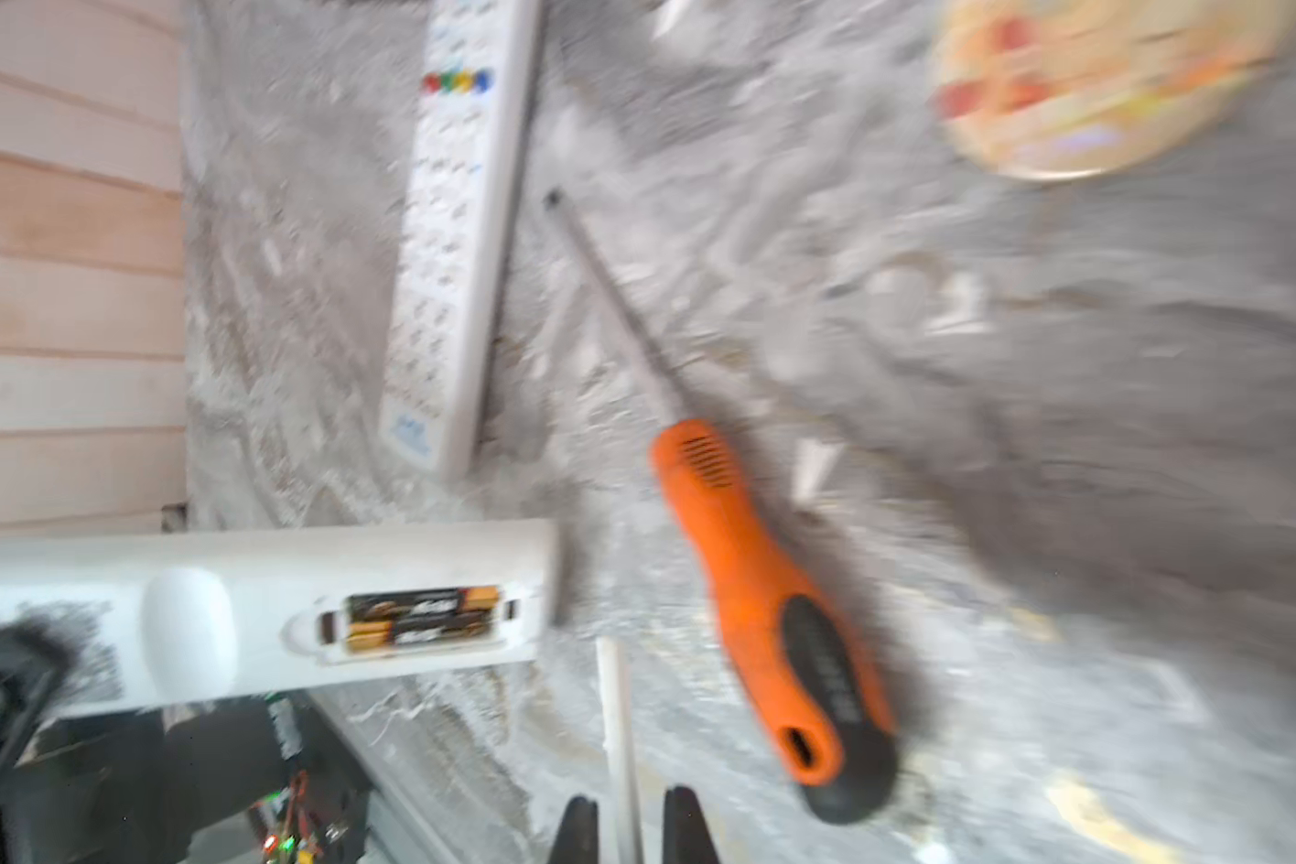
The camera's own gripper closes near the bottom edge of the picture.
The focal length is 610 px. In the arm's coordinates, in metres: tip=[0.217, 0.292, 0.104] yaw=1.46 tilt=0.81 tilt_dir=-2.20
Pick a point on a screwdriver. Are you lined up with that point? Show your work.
Screwdriver: at (798, 658)
Spot straight below the gripper: (792, 694)
Offset right in the image: about -0.001 m
Offset up in the image: about 0.006 m
Image right, in the arm's axes = (cos(yaw), sin(yaw)) = (cos(1.46), sin(1.46)) = (0.111, 0.994)
Image up, in the arm's axes = (-sin(yaw), cos(yaw)) = (-0.994, 0.111)
Move = offset right * image right + offset up * image up = -0.001 * (0.111, 0.994) + 0.006 * (-0.994, 0.111) = (-0.006, 0.000) m
Goal = tip + move = (0.217, 0.292) + (-0.006, 0.000) = (0.211, 0.292) m
Length of the move = sqrt((-0.006)^2 + 0.000^2) = 0.006 m
Lined up (within 0.02 m)? 0.006 < 0.02, so yes
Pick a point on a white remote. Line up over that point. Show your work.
White remote: at (474, 74)
Spot straight below the gripper: (792, 694)
Offset right in the image: about -0.124 m
Offset up in the image: about 0.167 m
Image right, in the arm's axes = (cos(yaw), sin(yaw)) = (cos(1.46), sin(1.46)) = (0.111, 0.994)
Image up, in the arm's axes = (-sin(yaw), cos(yaw)) = (-0.994, 0.111)
Move = offset right * image right + offset up * image up = -0.124 * (0.111, 0.994) + 0.167 * (-0.994, 0.111) = (-0.180, -0.105) m
Goal = tip + move = (0.217, 0.292) + (-0.180, -0.105) = (0.037, 0.187) m
Length of the move = sqrt((-0.180)^2 + (-0.105)^2) = 0.208 m
Lined up already (within 0.02 m)? 0.208 >= 0.02, so no
